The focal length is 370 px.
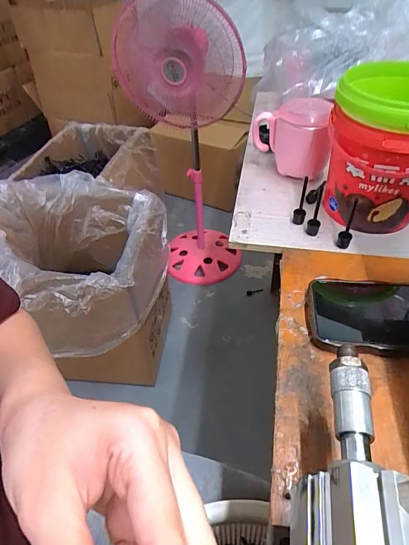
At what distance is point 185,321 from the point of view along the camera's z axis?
1.24 metres

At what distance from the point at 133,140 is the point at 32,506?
1.25 meters

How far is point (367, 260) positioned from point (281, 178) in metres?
0.19

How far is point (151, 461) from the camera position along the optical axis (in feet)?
0.47

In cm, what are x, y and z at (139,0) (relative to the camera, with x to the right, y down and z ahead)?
(-18.0, -75.7, 102.1)

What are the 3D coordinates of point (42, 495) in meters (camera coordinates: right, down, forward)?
(-0.061, 0.084, 0.141)

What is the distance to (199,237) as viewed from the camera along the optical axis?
1.46m

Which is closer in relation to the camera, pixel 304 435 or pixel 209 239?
pixel 304 435

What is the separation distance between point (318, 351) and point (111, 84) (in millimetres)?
1573

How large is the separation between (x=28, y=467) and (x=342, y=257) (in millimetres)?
359

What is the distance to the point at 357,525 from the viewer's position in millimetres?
169

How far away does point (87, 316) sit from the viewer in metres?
0.75

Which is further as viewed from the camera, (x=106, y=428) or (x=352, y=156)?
(x=352, y=156)

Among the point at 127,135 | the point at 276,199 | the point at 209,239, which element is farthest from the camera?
the point at 209,239

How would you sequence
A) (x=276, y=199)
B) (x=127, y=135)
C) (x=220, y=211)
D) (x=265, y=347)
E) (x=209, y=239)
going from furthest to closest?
1. (x=220, y=211)
2. (x=209, y=239)
3. (x=127, y=135)
4. (x=265, y=347)
5. (x=276, y=199)

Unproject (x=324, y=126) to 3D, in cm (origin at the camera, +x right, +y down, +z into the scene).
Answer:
(14.9, -18.1, 46.0)

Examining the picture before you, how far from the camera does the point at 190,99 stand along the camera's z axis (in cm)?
93.9

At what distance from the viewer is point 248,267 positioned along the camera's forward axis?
1.41m

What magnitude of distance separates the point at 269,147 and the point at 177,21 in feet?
1.98

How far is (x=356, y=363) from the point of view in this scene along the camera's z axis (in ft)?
0.79

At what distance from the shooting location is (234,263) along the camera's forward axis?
138.6 cm

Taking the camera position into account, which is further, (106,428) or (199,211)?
(199,211)

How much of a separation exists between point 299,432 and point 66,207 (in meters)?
0.85
